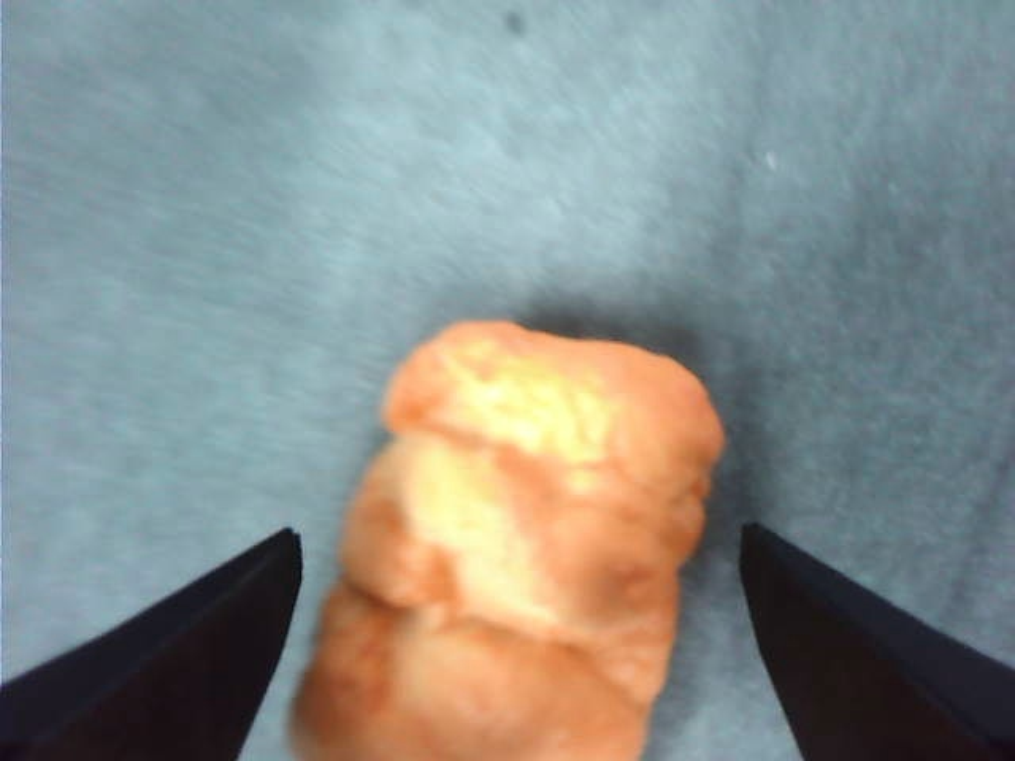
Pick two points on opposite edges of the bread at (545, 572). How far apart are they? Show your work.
True size ~ 5.3 cm
Endpoints: (344, 522), (678, 606)
Size in the image = sqrt((678 - 344)**2 + (606 - 522)**2) = 344 px
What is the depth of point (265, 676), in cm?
10.9
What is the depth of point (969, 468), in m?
0.136
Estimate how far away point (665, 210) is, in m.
0.148
